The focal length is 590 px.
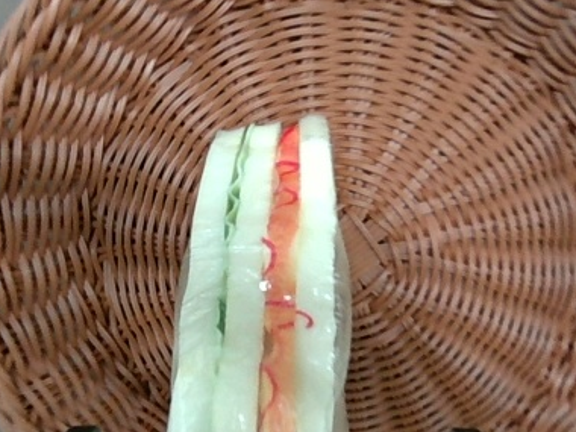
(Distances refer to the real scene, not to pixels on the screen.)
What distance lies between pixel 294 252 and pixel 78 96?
118 mm

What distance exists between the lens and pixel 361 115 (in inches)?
9.73

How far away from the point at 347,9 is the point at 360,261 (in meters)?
0.104

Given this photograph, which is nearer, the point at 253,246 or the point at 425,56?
the point at 253,246

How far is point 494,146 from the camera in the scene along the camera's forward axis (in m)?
0.240

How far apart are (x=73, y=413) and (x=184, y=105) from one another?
0.138m

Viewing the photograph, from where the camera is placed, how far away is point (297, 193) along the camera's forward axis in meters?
0.191

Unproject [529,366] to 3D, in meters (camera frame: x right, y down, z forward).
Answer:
(0.107, 0.066, 0.251)

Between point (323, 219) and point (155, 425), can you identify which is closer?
point (323, 219)

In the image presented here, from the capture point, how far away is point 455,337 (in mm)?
250

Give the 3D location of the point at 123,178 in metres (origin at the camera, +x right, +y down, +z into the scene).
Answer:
(-0.071, -0.016, 0.262)

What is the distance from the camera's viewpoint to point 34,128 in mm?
232

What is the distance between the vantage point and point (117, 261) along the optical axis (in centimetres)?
26.8

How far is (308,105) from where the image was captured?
24.8cm

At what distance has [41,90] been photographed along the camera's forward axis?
0.748 feet

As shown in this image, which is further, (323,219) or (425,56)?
(425,56)

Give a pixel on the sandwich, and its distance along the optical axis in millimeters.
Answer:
(259, 361), 168 millimeters

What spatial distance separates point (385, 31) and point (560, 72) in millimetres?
72
